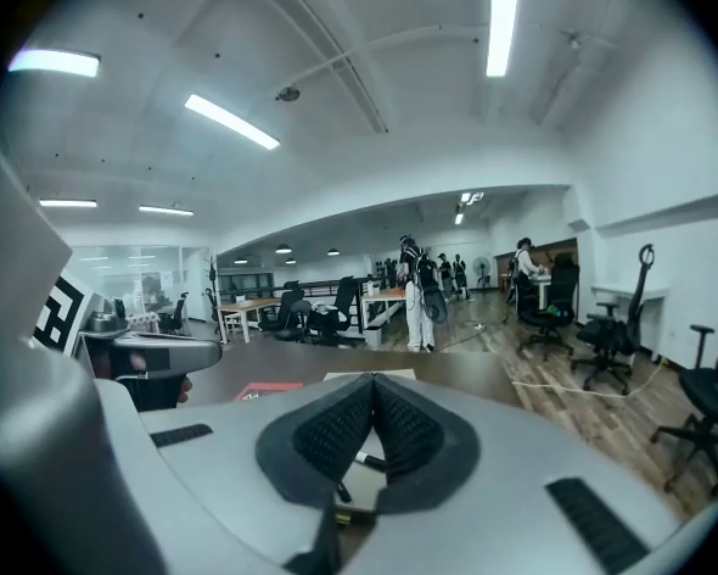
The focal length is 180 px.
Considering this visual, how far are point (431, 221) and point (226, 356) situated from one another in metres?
5.80

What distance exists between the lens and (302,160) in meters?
2.98

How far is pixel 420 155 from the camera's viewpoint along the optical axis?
221.5 centimetres

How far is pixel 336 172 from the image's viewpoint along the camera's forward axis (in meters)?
2.79

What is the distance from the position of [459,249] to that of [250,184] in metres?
5.80

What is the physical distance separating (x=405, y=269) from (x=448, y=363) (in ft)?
5.63

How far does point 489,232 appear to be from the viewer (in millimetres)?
4526

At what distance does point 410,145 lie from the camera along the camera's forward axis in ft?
7.37

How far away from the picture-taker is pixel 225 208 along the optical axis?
4.18 m

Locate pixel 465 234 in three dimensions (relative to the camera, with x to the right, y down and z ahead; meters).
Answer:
(3.148, -1.593, 4.861)

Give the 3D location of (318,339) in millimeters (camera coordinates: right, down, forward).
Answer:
(-601, 754, 2627)

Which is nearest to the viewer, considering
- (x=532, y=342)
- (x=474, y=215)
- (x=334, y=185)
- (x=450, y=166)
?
(x=532, y=342)

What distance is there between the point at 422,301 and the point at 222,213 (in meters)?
5.47

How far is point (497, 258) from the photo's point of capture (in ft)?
14.99

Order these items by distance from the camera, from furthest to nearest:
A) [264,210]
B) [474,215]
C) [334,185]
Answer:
[474,215] → [264,210] → [334,185]

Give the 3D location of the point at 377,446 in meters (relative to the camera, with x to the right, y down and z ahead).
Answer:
(0.029, 0.282, 0.266)

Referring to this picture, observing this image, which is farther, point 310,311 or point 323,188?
point 323,188

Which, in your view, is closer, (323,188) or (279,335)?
(279,335)

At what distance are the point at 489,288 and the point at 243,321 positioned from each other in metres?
6.17

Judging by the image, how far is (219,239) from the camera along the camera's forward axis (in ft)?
15.05

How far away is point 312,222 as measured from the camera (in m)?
3.17

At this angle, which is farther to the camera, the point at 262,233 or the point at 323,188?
the point at 262,233

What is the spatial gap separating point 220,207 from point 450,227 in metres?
6.59
